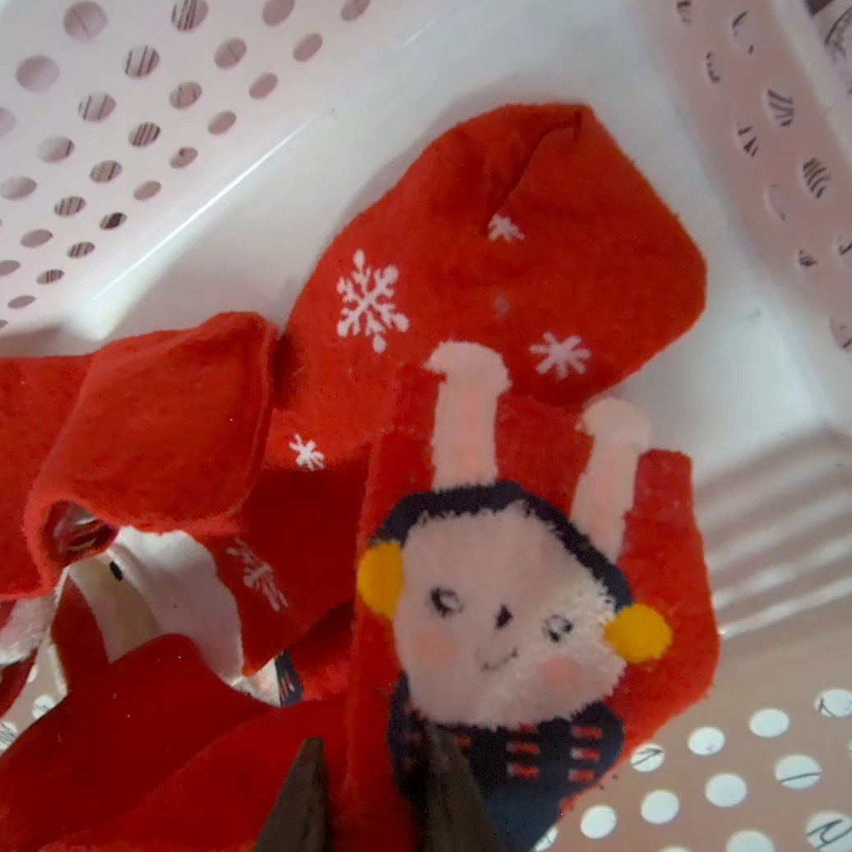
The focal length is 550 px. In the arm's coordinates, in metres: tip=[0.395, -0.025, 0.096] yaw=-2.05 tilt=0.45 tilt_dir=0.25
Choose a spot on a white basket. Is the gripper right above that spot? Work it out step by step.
White basket: at (369, 81)
Where the gripper would land: (376, 770)
Error right in the image ≈ -0.028 m
Error up in the image ≈ 0.139 m
Image right, in the arm's axes = (cos(yaw), sin(yaw)) = (cos(-2.05), sin(-2.05)) = (-0.461, -0.887)
Image up, in the arm's axes = (-sin(yaw), cos(yaw)) = (0.887, -0.461)
Move = error right × image right + error up × image up = -0.028 × (-0.461, -0.887) + 0.139 × (0.887, -0.461) = (0.136, -0.039) m
New position = tip + move = (0.395, -0.025) + (0.136, -0.039) = (0.531, -0.064) m
Distance to move = √(0.136² + (-0.039)²) = 0.141 m
Lined up (within 0.02 m)? 0.141 ≥ 0.02, so no
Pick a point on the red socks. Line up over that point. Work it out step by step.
Red socks: at (495, 252)
Where the gripper would land: (376, 770)
Error right in the image ≈ 0.011 m
Error up in the image ≈ 0.090 m
Image right, in the arm's axes = (cos(yaw), sin(yaw)) = (cos(-2.05), sin(-2.05)) = (-0.461, -0.887)
Image up, in the arm's axes = (-sin(yaw), cos(yaw)) = (0.887, -0.461)
Move = error right × image right + error up × image up = 0.011 × (-0.461, -0.887) + 0.090 × (0.887, -0.461) = (0.075, -0.051) m
New position = tip + move = (0.395, -0.025) + (0.075, -0.051) = (0.470, -0.076) m
Distance to move = √(0.075² + (-0.051)²) = 0.091 m
Lined up already (within 0.02 m)? 0.091 ≥ 0.02, so no
